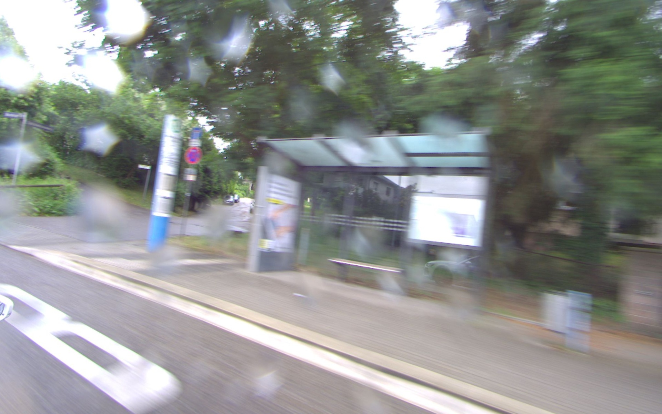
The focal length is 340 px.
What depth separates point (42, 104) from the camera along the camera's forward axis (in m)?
15.6

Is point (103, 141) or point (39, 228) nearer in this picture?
point (39, 228)

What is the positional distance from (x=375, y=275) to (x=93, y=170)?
28051mm

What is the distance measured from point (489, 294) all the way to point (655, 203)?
397 centimetres

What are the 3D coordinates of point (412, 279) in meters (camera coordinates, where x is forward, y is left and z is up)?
(8.95, -2.10, -1.60)

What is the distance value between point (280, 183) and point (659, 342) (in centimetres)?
815

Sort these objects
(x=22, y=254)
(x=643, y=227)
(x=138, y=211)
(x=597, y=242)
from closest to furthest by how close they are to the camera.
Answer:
(x=22, y=254) → (x=597, y=242) → (x=643, y=227) → (x=138, y=211)

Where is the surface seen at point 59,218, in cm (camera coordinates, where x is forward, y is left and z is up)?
(1260, 1012, -7)

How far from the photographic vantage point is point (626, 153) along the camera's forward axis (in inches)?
188

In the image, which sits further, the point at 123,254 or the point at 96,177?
the point at 96,177

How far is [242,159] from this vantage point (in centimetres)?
1006

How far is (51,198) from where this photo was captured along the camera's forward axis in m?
13.3

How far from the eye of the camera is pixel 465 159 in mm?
6441

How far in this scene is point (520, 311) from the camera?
282 inches

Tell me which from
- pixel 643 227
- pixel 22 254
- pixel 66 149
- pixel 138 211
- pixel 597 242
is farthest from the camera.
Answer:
pixel 66 149

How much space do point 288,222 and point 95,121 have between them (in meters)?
18.0

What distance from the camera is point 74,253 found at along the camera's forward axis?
701 centimetres

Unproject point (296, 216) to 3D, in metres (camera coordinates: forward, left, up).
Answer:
(8.72, 0.93, 0.00)

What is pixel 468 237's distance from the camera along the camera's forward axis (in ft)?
22.2

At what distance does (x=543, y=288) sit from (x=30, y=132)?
829 inches

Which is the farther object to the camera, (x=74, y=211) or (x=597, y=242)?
(x=74, y=211)

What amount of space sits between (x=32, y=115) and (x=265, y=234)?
50.3ft

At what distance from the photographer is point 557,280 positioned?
29.2 feet
